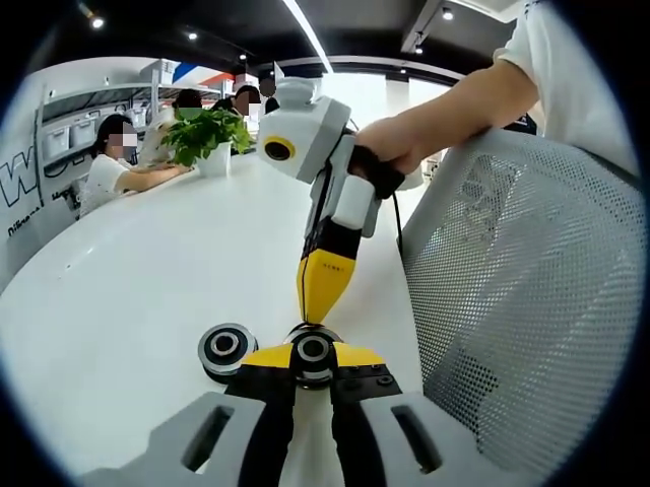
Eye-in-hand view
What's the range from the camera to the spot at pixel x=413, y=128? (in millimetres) 169 mm
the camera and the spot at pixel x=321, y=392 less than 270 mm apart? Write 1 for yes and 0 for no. 1
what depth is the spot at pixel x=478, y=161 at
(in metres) 0.177 m
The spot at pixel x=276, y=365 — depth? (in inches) 3.3 in
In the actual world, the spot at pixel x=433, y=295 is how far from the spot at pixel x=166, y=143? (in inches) 35.3 in
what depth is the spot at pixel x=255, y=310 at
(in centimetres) 17.4 cm
